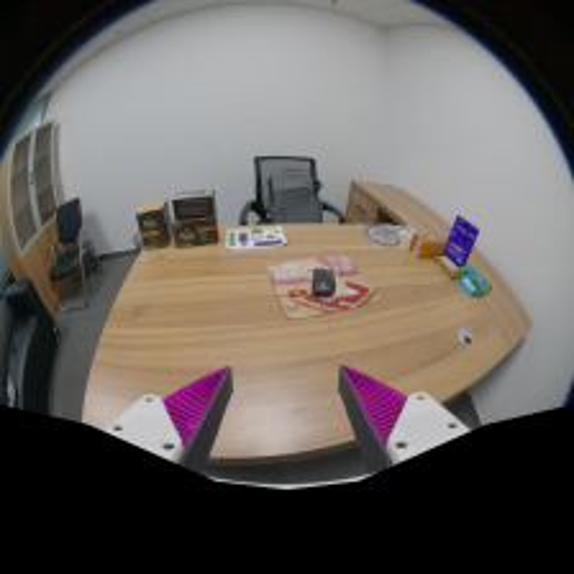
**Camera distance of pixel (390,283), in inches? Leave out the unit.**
24.2

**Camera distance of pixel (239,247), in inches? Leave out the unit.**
27.4

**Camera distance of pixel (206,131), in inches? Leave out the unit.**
52.5

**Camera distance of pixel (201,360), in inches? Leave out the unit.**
15.6

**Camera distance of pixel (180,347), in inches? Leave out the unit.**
16.2

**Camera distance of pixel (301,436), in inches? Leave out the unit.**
12.1

